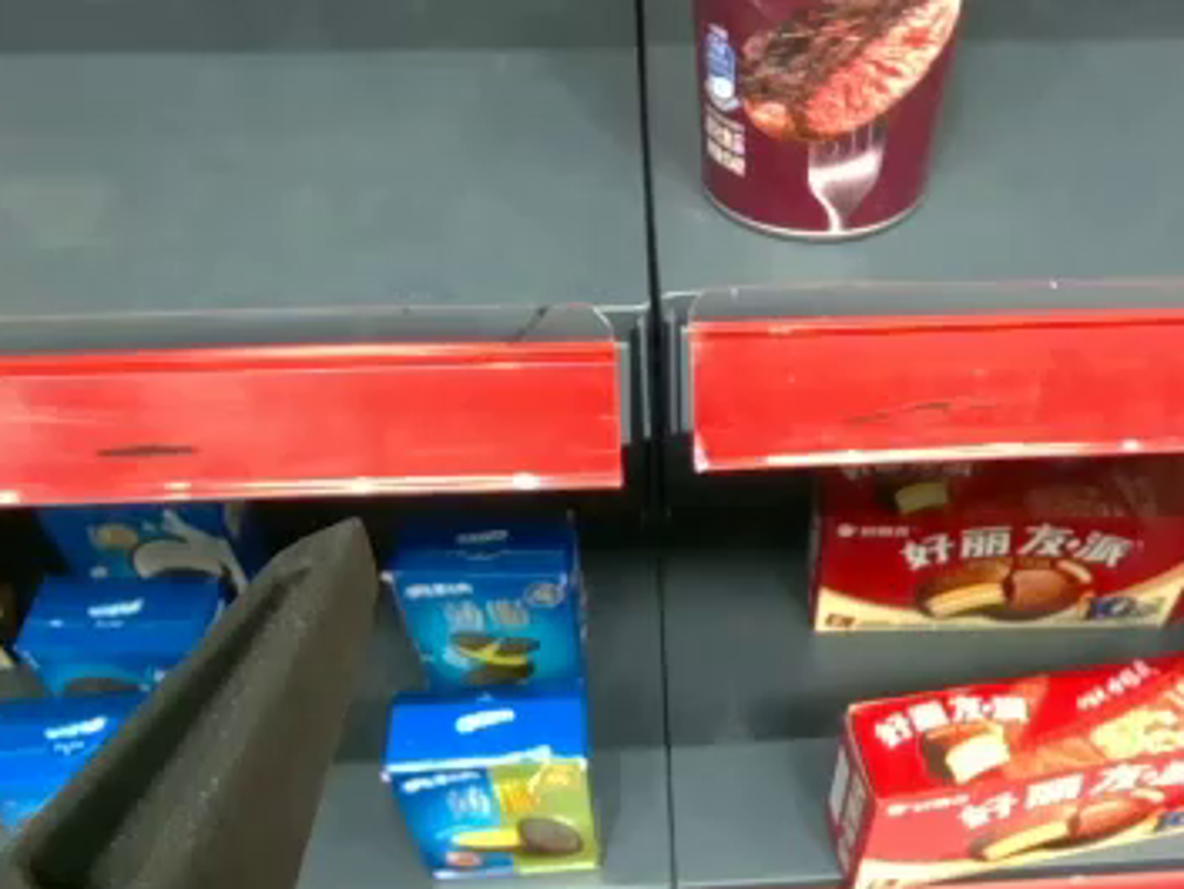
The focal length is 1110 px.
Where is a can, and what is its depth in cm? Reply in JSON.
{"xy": [820, 62], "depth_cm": 25.1}
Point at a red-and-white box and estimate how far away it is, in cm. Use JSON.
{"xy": [1001, 776], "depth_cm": 48.7}
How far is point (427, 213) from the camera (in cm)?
31.3
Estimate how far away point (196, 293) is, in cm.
29.2
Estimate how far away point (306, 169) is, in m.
0.325
